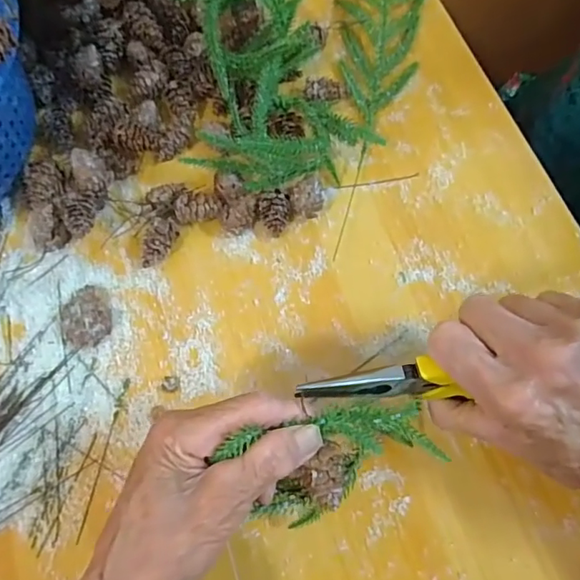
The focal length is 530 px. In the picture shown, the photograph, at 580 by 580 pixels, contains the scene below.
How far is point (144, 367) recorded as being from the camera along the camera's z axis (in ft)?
1.186

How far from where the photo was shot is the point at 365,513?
0.315 metres

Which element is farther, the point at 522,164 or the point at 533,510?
the point at 522,164

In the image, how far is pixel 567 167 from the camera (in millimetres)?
563

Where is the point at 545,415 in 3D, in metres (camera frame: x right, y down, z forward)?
(0.113, 0.055, 0.228)

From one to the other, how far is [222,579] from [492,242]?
28.2 cm

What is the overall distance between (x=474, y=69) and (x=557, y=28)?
537 millimetres

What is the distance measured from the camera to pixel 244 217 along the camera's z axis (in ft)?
1.236

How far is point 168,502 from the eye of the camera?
8.85 inches

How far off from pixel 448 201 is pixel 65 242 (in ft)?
0.921

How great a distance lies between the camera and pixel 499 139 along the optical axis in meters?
0.401

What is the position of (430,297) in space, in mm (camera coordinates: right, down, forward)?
(97, 5, 360)

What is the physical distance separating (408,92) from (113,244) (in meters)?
0.260

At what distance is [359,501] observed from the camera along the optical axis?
0.318 metres

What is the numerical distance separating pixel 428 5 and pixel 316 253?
256 mm

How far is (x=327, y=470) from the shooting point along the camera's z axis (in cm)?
25.5

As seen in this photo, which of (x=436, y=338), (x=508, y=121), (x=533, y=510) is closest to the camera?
(x=436, y=338)

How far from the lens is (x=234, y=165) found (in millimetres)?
390

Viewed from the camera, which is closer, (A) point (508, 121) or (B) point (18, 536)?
(B) point (18, 536)

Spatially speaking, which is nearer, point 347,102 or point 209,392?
point 209,392

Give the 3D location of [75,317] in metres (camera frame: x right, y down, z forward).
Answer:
(-0.146, 0.019, 0.370)

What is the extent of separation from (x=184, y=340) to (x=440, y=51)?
1.027 ft

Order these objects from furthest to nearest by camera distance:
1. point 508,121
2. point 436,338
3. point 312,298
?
point 508,121 > point 312,298 > point 436,338
